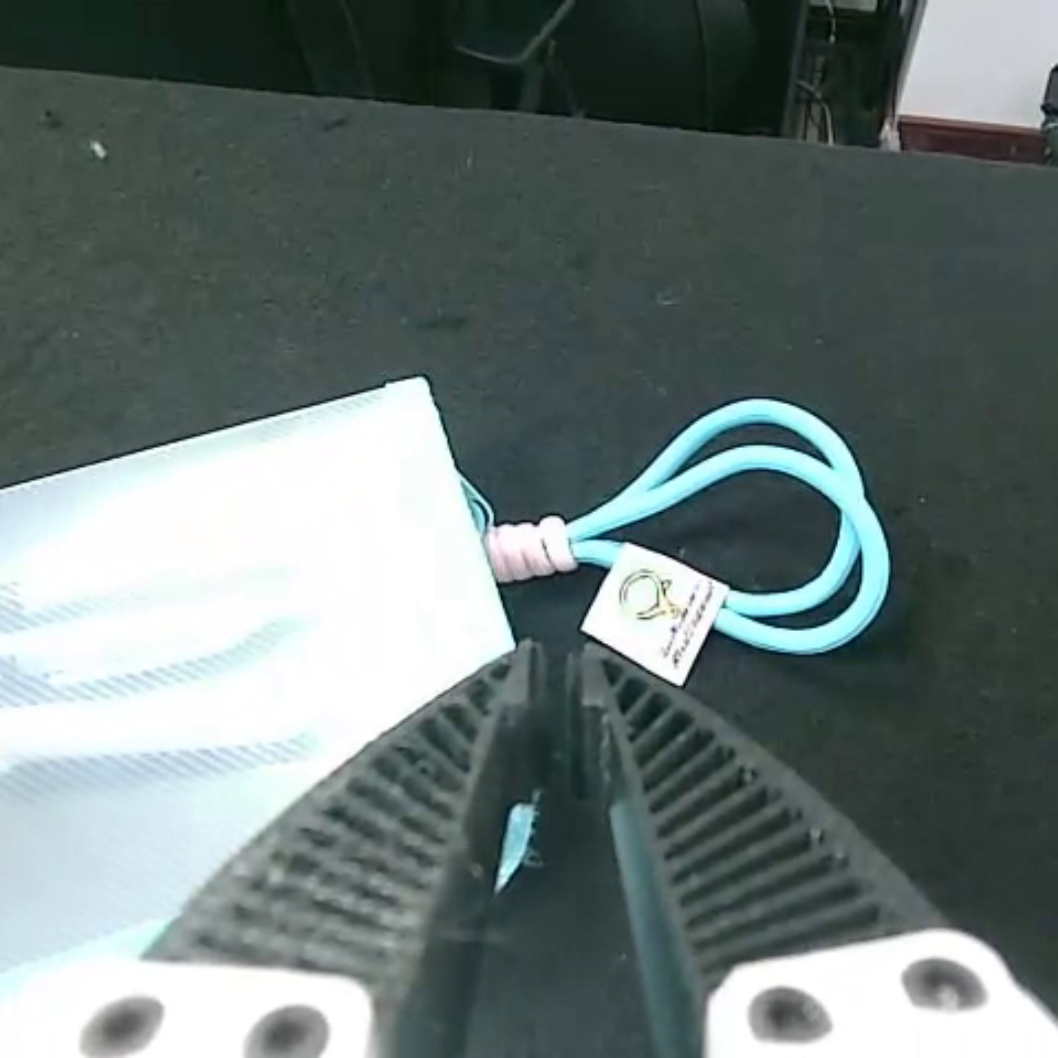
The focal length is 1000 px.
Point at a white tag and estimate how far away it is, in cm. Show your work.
Position in the image: (653, 611)
Edges: (601, 585), (704, 636)
Apparent size = √((704 − 601)² + (636 − 585)²) = 115 px
Real size ≈ 2.8 cm
Distance = focal length × real size / apparent size = 1000 × 2.8 / 115 = 24.3 cm
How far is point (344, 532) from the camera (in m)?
0.252
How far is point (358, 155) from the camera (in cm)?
36.0
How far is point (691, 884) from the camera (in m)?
0.093
